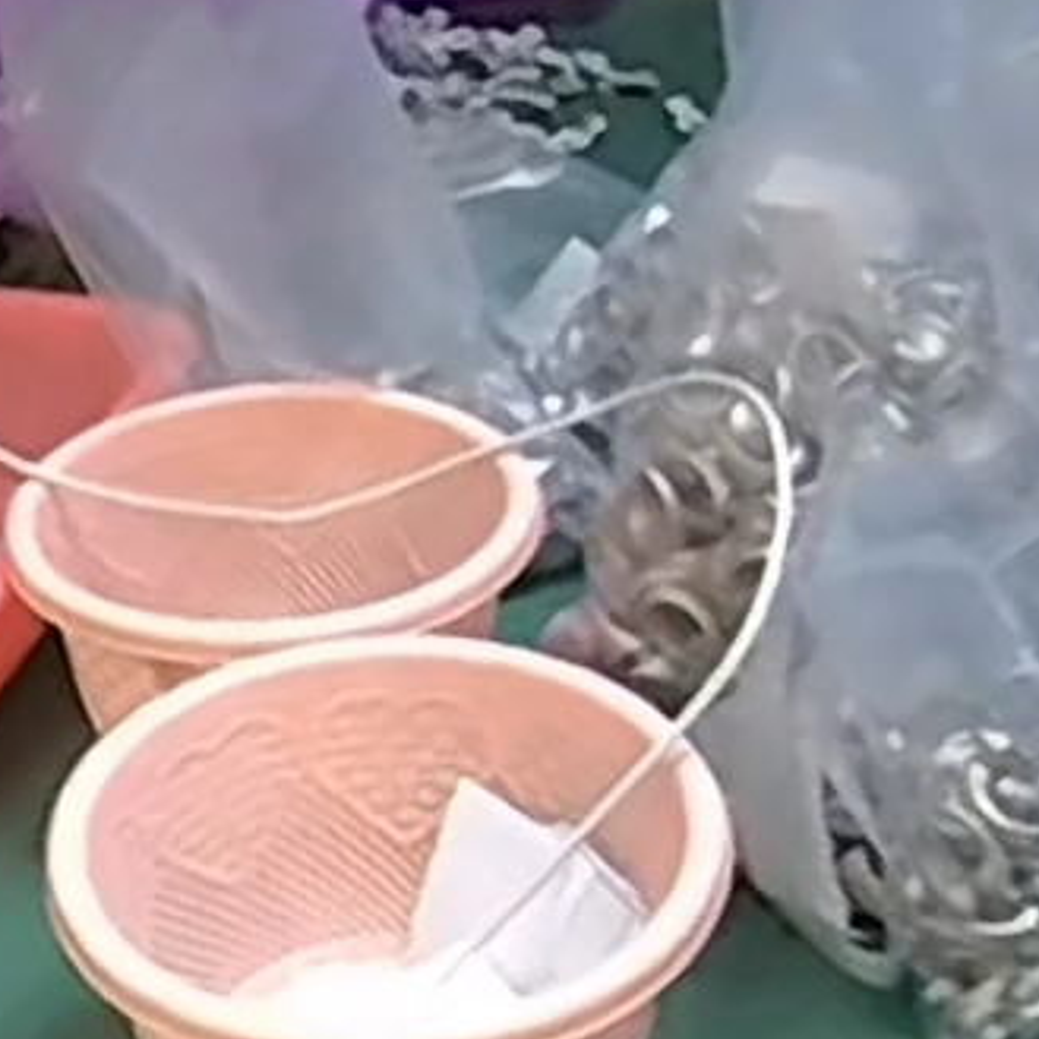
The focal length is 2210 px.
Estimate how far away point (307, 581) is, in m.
0.608
